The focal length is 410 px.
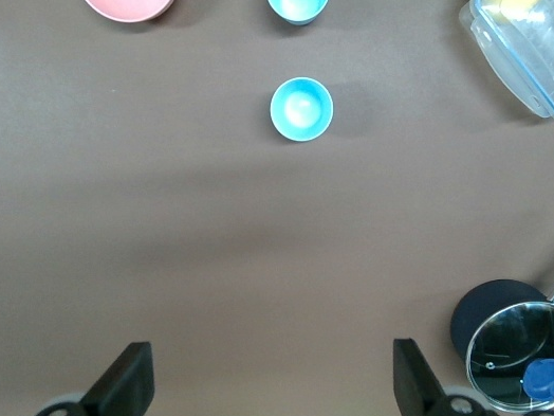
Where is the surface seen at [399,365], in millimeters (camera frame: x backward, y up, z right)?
(-139, -54, 42)

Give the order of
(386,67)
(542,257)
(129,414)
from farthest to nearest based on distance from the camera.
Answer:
(542,257), (386,67), (129,414)

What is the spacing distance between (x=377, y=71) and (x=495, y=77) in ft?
0.54

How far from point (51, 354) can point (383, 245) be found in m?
0.58

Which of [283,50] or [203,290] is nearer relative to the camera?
[283,50]

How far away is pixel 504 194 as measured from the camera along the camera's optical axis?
580 millimetres

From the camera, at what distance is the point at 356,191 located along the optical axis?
1.968ft

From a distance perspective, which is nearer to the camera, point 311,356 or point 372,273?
point 372,273

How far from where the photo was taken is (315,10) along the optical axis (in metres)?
0.54

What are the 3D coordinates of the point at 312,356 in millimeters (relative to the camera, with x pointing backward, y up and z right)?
(-668, -240, 58)

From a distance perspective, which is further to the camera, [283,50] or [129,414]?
[283,50]

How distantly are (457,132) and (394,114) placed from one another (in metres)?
0.09

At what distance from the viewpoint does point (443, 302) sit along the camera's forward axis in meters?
0.63

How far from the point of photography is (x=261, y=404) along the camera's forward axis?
27.45 inches

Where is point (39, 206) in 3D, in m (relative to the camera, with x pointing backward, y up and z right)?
(-0.649, 0.002, -0.365)

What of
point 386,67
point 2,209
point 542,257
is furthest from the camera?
point 2,209

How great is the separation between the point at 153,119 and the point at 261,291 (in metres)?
0.31

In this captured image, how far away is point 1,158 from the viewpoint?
63.6 centimetres

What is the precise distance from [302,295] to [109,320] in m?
0.32

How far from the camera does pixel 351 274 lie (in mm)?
630

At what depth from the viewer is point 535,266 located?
601mm

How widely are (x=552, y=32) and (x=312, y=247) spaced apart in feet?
1.39

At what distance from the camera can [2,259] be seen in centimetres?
67.6
